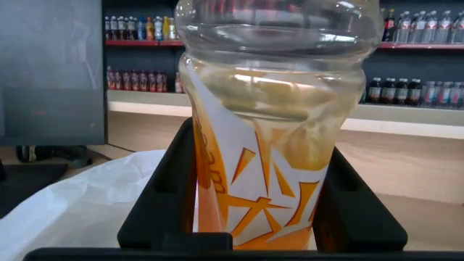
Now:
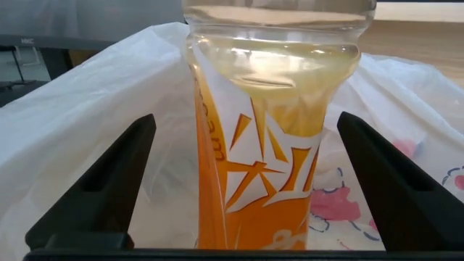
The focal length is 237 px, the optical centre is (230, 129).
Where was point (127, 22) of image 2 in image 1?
[58, 124]
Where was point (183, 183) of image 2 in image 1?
out of view
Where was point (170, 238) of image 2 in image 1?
out of view
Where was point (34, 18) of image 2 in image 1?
out of view
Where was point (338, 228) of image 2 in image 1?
out of view
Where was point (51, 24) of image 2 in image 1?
out of view
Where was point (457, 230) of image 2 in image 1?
on the gripper
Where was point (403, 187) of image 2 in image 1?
on the gripper
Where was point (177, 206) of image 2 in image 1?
out of view
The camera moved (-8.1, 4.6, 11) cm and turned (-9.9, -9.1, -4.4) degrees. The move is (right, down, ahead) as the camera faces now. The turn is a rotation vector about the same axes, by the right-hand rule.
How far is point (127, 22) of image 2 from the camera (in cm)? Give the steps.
In image 1: (58, 124)
Lens distortion: small
With the camera's turn undone = (58, 124) rotated by (9.9, 9.1, 4.4) degrees = (109, 74)
Shift in y = 74 − 22 = 52 px
Pixels from centre = 74 − 129 = -55 px
Depth = (focal length × move down − pixels from centre × move ahead) / shift = (237 × 4.6 − (-55) × 11) / 52 = (1090.2 − (-605)) / 52 = 1695.2 / 52 = 32.6 cm
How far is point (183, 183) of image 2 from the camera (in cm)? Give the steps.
In image 1: out of view, so can't triangulate
Depth by eye ≈ 18.2 cm
